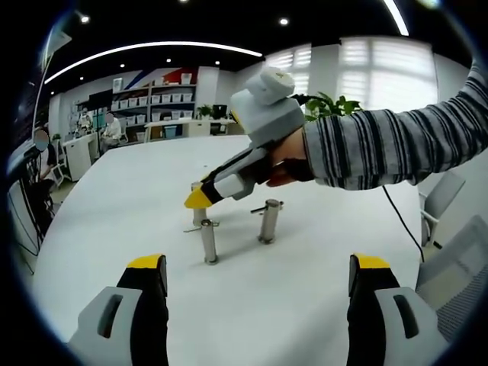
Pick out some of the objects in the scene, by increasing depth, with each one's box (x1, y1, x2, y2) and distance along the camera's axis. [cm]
- metal cylinder: [201, 219, 218, 265], 16.0 cm
- metal cylinder: [258, 199, 281, 244], 22.1 cm
- metal cylinder: [191, 181, 207, 226], 23.0 cm
- green potted plant: [305, 92, 362, 121], 78.9 cm
- green potted plant: [197, 104, 212, 120], 291.2 cm
- white storage bin: [151, 95, 161, 104], 359.3 cm
- white storage bin: [161, 95, 171, 103], 374.4 cm
- white storage bin: [181, 73, 192, 85], 383.0 cm
- white storage bin: [172, 93, 181, 102], 391.3 cm
- white storage bin: [182, 93, 193, 102], 406.9 cm
- white storage bin: [172, 111, 181, 120], 409.8 cm
- white storage bin: [183, 111, 193, 118], 424.5 cm

